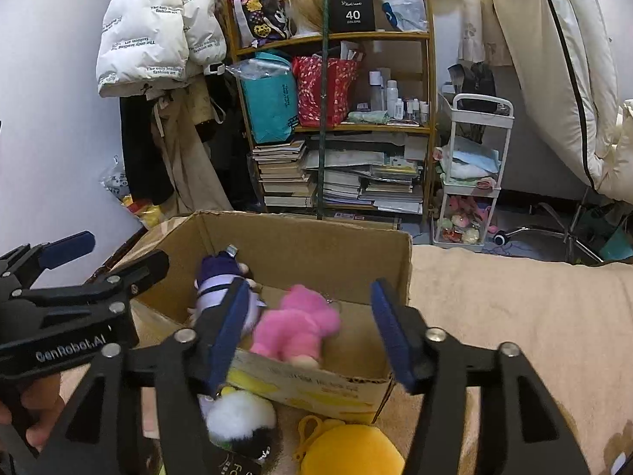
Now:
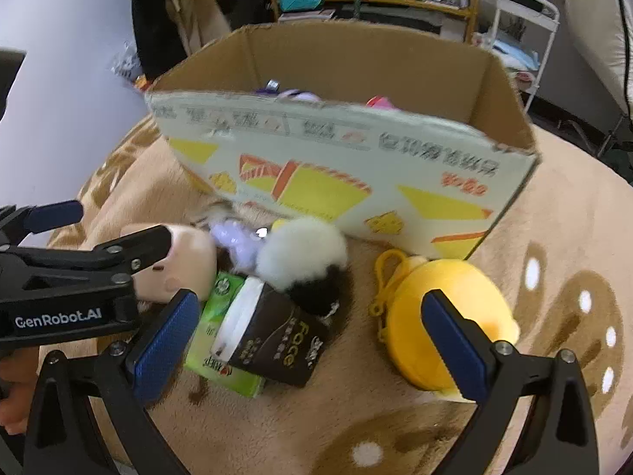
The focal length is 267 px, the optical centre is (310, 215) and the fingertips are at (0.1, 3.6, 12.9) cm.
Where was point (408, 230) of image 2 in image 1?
[316, 407]
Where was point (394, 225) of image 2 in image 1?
[305, 403]
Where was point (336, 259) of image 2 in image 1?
[262, 425]
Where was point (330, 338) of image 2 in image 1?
[263, 473]
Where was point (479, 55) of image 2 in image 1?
[396, 240]
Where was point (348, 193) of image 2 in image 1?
[266, 386]
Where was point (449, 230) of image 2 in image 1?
[347, 409]
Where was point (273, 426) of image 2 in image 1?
out of view
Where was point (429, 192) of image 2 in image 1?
[319, 394]
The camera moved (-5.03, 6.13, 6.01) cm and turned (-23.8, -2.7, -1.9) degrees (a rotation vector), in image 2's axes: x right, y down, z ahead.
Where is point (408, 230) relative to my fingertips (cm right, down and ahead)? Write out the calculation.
Match in image 1: (316, 407)
Lens distortion: noticeable, but triangulation still works here
Corrected for the turn = (316, 407) rotated by (23.8, 2.7, 1.9) degrees = (323, 272)
Parallax in x = 323 − 408 = -85 px
Pixels from centre = 323 − 310 = 13 px
Depth = (focal length × move right − pixels from centre × move ahead) / parallax = (267 × (-5.03) − 13 × 6.01) / (-85) = (-1343.01 − 78.13) / (-85) = -1421.14 / (-85) = 16.7 cm
Right of the camera ≈ 6.4 cm
Down from the camera ≈ 1.0 cm
Offset = (right, down, depth) − fingertips = (6.4, 1.0, 16.7) − (0.1, 3.6, 12.9) = (6.3, -2.6, 3.8) cm
Between the fingers? no
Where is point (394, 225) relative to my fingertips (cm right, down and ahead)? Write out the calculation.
Match in image 1: (305, 403)
Lens distortion: noticeable, but triangulation still works here
Corrected for the turn = (305, 403) rotated by (23.8, 2.7, 1.9) degrees = (314, 269)
Parallax in x = 314 − 394 = -80 px
Pixels from centre = 314 − 310 = 4 px
Depth = (focal length × move right − pixels from centre × move ahead) / parallax = (267 × (-5.03) − 4 × 6.01) / (-80) = (-1343.01 − 24.04) / (-80) = -1367.05 / (-80) = 17.1 cm
Right of the camera ≈ 5.5 cm
Down from the camera ≈ 0.7 cm
Offset = (right, down, depth) − fingertips = (5.5, 0.7, 17.1) − (0.1, 3.6, 12.9) = (5.4, -2.9, 4.2) cm
Between the fingers? no
